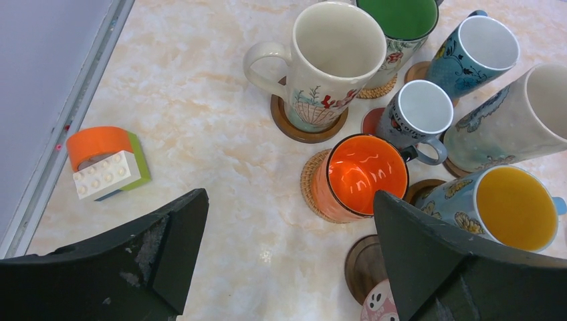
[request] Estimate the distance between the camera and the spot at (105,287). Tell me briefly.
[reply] Its depth is about 2.7 inches.
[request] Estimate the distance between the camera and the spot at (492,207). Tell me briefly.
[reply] Its depth is about 12.8 inches.
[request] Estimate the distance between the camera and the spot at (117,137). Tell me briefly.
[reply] Its depth is about 12.6 inches.
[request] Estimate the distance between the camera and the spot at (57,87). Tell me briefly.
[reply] Its depth is about 15.5 inches.
